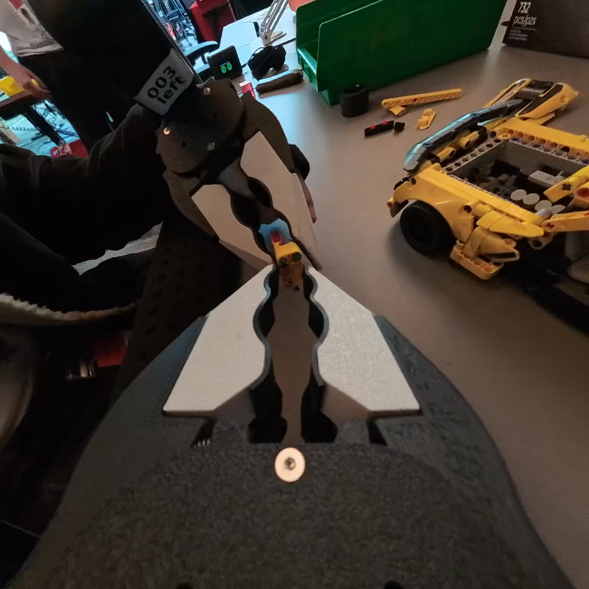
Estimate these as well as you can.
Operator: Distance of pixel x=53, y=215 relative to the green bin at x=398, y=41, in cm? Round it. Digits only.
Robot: 53
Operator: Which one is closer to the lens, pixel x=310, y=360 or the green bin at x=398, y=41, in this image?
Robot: pixel x=310, y=360
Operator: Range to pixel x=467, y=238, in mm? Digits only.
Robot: 169
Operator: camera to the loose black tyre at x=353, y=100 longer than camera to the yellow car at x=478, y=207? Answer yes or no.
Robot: yes
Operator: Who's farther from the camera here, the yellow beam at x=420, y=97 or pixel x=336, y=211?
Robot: yellow beam at x=420, y=97
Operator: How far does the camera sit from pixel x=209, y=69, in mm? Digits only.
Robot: 724
